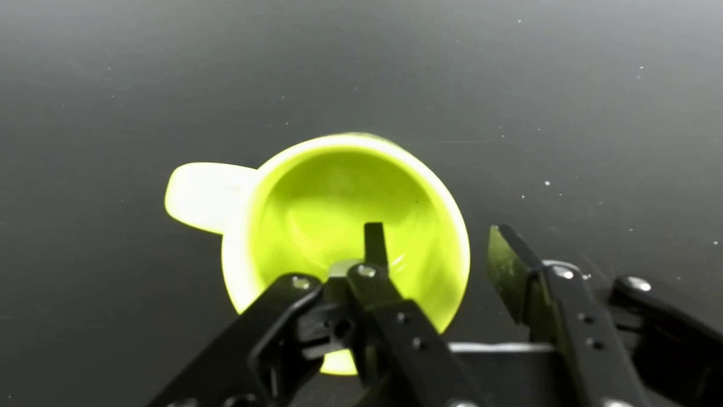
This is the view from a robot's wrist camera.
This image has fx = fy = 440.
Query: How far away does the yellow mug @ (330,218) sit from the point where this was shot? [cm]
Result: 20.0 cm or so.
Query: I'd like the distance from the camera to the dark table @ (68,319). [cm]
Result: Looks like 26.3 cm.
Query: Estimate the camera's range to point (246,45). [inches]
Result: Somewhere near 9.1 in.
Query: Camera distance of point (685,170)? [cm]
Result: That's 23.6 cm.
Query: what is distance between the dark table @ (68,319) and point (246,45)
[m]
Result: ~0.195 m
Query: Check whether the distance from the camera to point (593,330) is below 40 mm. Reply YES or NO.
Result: NO.
